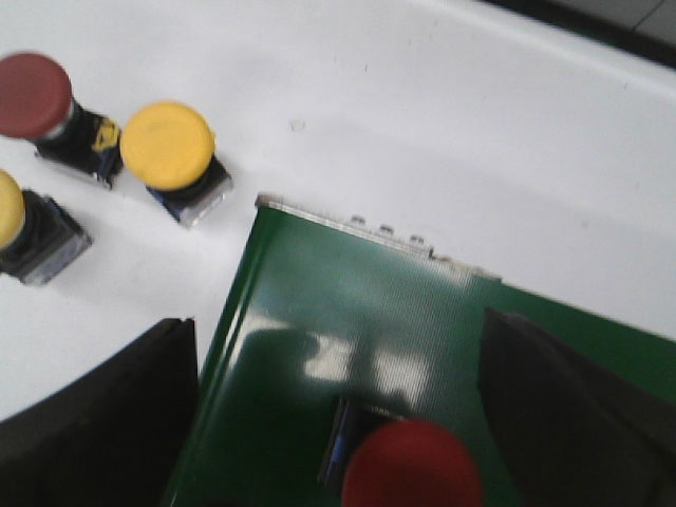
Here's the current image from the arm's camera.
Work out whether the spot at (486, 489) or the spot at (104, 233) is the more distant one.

the spot at (104, 233)

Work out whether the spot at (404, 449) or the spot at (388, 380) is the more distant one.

the spot at (388, 380)

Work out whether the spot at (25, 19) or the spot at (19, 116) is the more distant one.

the spot at (25, 19)

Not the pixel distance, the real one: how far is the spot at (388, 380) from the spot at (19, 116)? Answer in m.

0.189 meters

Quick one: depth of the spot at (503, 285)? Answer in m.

0.226 meters

